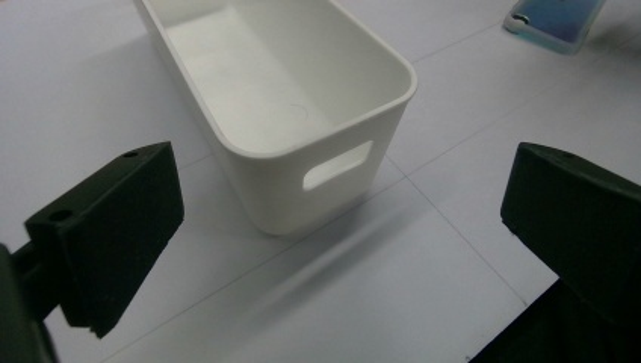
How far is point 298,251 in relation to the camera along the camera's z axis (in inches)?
8.07

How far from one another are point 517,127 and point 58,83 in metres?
0.386

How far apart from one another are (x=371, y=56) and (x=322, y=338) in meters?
0.155

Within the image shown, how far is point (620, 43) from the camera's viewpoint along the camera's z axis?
33.5 centimetres

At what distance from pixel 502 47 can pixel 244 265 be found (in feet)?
1.043

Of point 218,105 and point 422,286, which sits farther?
point 218,105

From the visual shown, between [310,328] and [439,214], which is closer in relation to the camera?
[310,328]

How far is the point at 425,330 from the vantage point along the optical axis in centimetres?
18.3

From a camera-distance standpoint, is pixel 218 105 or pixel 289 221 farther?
pixel 218 105

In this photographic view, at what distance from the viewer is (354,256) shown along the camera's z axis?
205 millimetres

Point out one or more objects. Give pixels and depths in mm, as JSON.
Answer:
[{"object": "bin", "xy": [303, 114], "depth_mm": 265}]

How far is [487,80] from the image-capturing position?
29.7cm

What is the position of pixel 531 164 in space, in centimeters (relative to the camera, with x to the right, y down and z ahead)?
(5.0, -0.4, 7.8)

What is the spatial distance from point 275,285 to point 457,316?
0.106 metres

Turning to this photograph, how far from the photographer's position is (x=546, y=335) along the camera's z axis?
0.602ft

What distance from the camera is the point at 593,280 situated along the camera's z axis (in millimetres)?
65

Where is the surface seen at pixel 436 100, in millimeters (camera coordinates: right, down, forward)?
(99, -70, 281)

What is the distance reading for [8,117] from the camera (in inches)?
10.02
